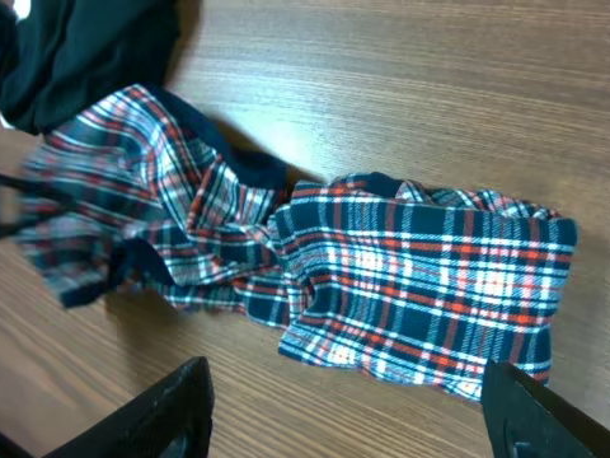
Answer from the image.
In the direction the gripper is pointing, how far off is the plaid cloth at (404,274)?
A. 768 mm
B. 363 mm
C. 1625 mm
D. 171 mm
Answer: D.
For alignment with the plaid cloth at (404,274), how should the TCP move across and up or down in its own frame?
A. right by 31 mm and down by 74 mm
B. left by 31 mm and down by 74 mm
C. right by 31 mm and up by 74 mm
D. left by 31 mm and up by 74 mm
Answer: A.
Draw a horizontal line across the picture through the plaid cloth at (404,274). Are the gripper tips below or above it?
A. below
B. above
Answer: A.
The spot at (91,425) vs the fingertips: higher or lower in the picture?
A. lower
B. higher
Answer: A.
